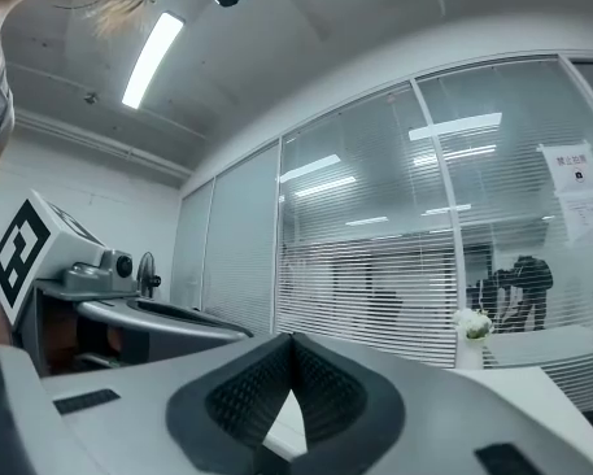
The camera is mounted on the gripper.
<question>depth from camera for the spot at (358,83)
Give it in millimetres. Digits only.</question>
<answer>1177</answer>
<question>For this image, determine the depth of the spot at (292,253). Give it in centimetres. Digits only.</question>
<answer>127.5</answer>
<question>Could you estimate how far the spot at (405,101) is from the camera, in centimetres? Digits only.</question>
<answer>94.9</answer>
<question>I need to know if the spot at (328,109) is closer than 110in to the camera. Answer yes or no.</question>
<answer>Yes</answer>
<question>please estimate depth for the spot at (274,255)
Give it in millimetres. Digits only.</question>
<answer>1356</answer>
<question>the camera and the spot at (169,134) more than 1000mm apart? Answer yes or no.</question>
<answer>Yes</answer>
